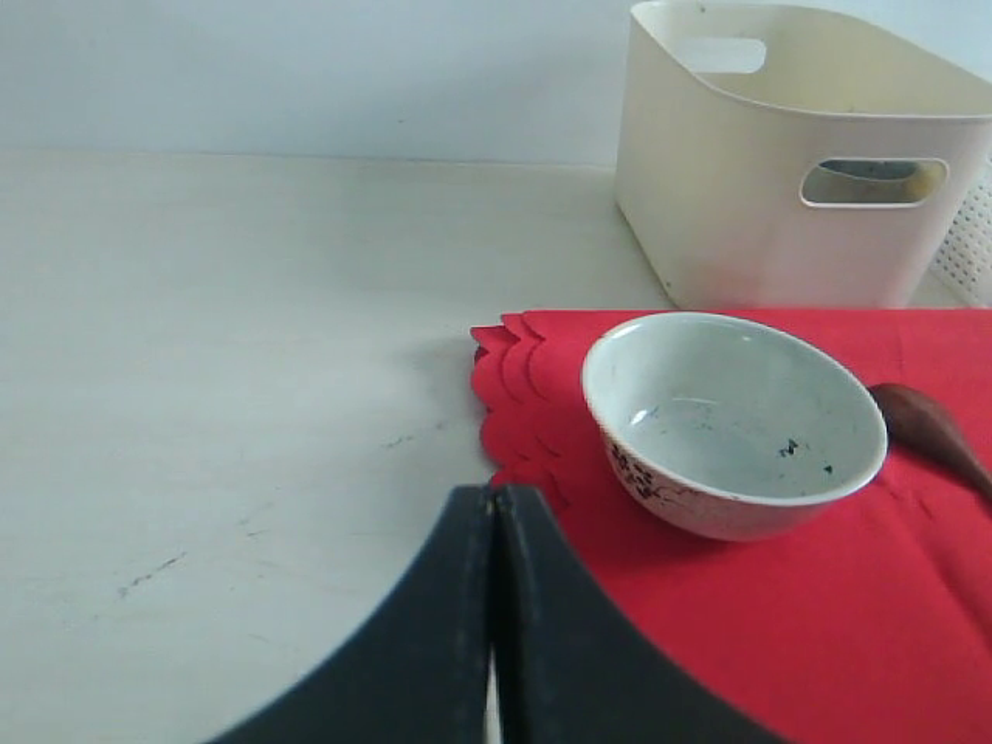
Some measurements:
Where, right or left, would the cream bin located at x=806, y=155 be in a top-bottom flipped copy of the picture?
right
If the camera pans steadily, which direction, left or right, keeps the pale bowl located at x=732, y=420 in view the longest?
right
